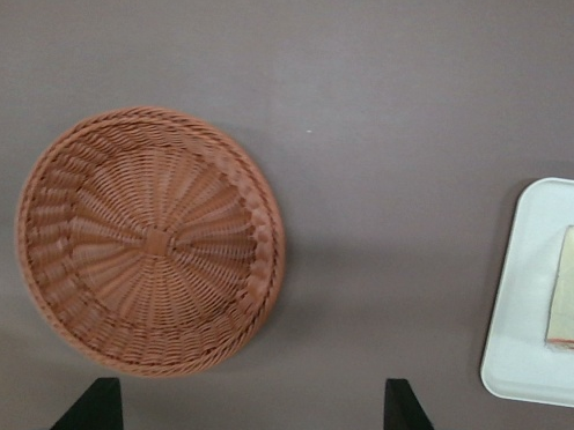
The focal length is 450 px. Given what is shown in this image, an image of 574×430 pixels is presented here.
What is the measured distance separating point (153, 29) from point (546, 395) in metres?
0.629

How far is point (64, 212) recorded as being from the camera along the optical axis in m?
0.515

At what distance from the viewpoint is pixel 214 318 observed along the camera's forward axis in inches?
20.49

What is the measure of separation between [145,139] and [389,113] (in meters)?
0.270

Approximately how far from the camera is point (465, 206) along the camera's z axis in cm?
51.1

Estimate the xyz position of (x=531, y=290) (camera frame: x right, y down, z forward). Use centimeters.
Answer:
(28.7, 8.9, 51.6)

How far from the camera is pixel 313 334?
0.537m

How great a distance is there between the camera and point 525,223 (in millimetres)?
508

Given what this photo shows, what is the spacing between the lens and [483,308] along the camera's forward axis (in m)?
0.524

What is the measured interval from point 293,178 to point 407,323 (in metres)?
0.220

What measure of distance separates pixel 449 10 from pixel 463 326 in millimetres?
356

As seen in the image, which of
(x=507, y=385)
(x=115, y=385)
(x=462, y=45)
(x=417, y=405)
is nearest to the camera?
(x=417, y=405)

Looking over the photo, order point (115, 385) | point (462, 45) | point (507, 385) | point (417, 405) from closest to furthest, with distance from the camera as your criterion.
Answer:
1. point (417, 405)
2. point (115, 385)
3. point (462, 45)
4. point (507, 385)

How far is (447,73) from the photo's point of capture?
496 millimetres

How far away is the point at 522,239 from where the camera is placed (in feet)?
1.674

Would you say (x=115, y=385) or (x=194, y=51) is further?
(x=194, y=51)

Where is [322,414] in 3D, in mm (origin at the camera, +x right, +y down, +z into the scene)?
(44, 251, 548)

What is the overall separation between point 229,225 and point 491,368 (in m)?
0.356

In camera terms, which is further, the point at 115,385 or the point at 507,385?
the point at 507,385

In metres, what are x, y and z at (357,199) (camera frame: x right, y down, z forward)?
(0.080, -0.017, 0.516)

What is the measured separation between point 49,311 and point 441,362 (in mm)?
461

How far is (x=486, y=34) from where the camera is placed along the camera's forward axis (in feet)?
1.608
